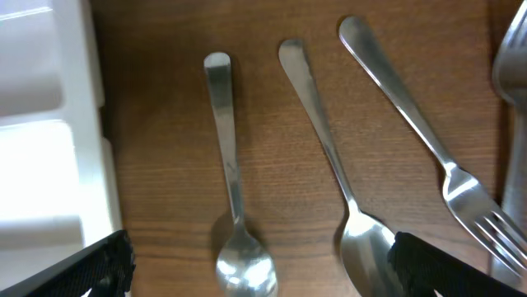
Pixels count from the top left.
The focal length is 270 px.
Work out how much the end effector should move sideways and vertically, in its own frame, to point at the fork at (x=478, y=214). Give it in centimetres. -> 14.6 cm right / 4.3 cm down
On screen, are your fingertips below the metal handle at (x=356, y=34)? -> yes
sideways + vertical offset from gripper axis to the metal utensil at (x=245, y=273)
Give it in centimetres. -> 1.1 cm left / 8.6 cm down
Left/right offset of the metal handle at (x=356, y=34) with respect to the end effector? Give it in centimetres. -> 6.4 cm right
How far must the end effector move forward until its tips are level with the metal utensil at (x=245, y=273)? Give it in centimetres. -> 6.1 cm
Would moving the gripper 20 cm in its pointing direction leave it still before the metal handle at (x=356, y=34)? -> no
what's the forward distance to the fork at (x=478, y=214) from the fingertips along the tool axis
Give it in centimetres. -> 7.2 cm
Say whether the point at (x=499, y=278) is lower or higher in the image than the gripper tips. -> lower
